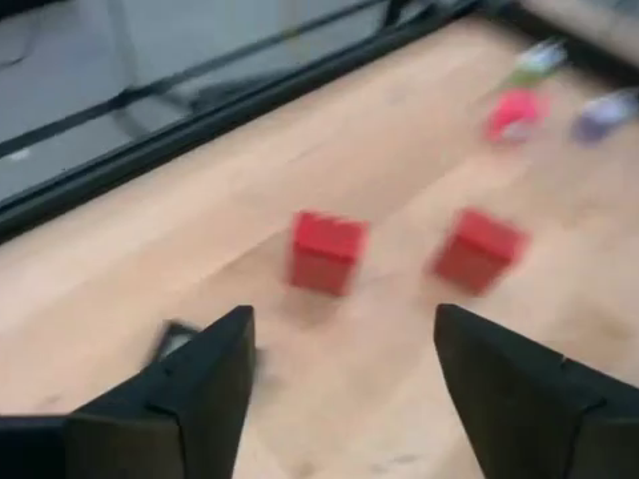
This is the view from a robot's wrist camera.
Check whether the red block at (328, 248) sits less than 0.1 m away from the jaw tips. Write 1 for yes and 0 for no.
0
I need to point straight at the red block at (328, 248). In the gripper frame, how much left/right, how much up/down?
right by 0.005 m, then down by 0.038 m
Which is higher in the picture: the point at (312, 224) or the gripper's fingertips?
the point at (312, 224)
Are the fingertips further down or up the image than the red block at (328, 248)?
down
